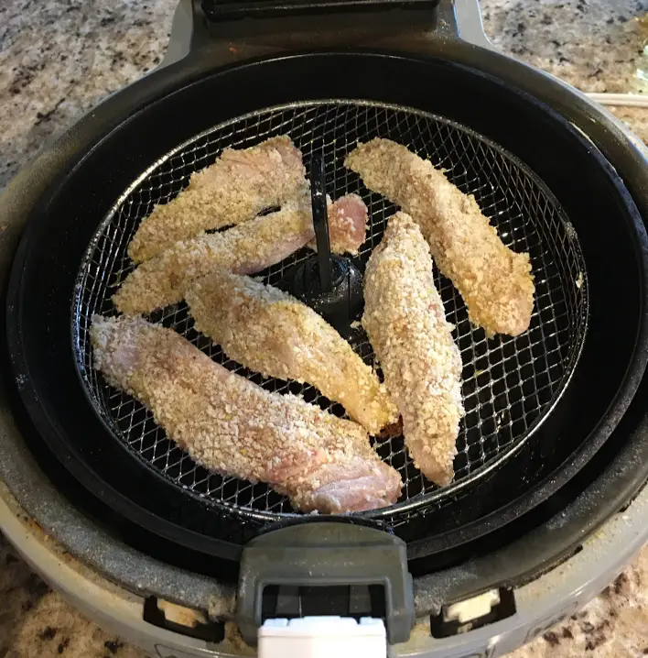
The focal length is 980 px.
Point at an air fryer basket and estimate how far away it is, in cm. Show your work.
Position in the image: (489, 364)
Opposite edges: (75, 294), (584, 294)
Span in the image = 584 - 75 = 509 px
Actual span ≈ 24.2 cm
Depth = focal length * actual span / span in the image = 980 * 24.2 / 509 = 46.6 cm
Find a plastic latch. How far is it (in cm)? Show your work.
Position in the image: (326, 571)
Opposite edges: (240, 571), (410, 576)
Span in the image = sqrt((410 - 240)^2 + (576 - 571)^2) = 170 px
Actual span ≈ 5.8 cm
Depth = focal length * actual span / span in the image = 980 * 5.8 / 170 = 33.4 cm
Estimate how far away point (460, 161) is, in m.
0.505
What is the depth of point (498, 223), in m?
0.491
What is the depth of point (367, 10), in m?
0.468
